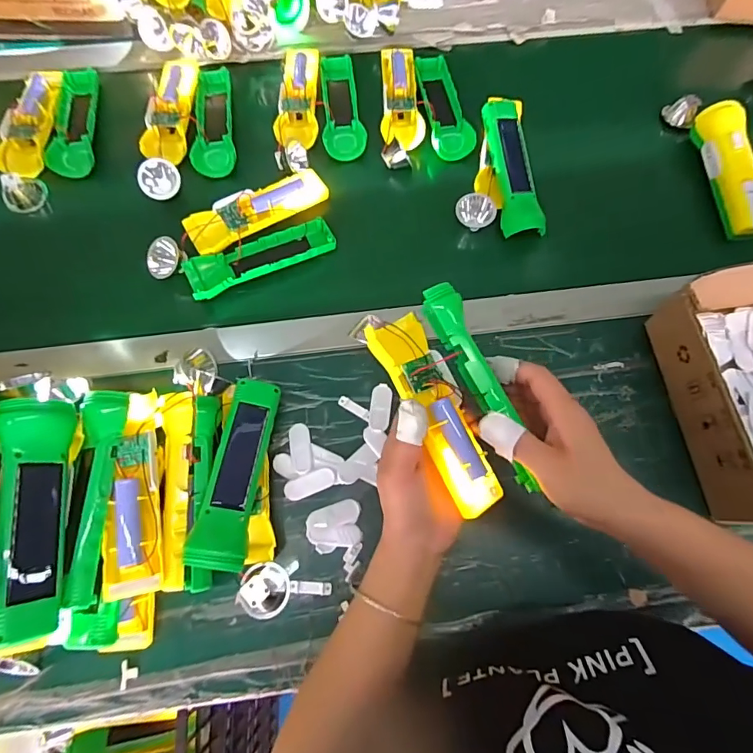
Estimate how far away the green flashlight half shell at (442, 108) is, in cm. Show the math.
Edge pixels: (435, 56), (458, 161)
Actual span: about 13.9 cm
Span in the image = sqrt((458 - 435)^2 + (161 - 56)^2) = 107 px
Focal length: about 450 px
Distance = focal length * actual span / span in the image = 450 * 13.9 / 107 = 58.5 cm
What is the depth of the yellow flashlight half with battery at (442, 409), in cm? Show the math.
Edge pixels: (372, 315), (486, 511)
Actual span: about 17.5 cm
Span in the image = sqrt((486 - 372)^2 + (511 - 315)^2) = 227 px
Distance = focal length * actual span / span in the image = 450 * 17.5 / 227 = 34.7 cm
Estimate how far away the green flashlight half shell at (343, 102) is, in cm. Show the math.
Edge pixels: (336, 56), (346, 162)
Actual span: about 13.7 cm
Span in the image = sqrt((346 - 336)^2 + (162 - 56)^2) = 106 px
Distance = focal length * actual span / span in the image = 450 * 13.7 / 106 = 58.2 cm
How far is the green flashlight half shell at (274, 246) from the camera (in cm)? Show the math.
Edge pixels: (188, 282), (333, 234)
Actual span: about 17.2 cm
Span in the image = sqrt((333 - 188)^2 + (282 - 234)^2) = 153 px
Distance = focal length * actual span / span in the image = 450 * 17.2 / 153 = 50.6 cm
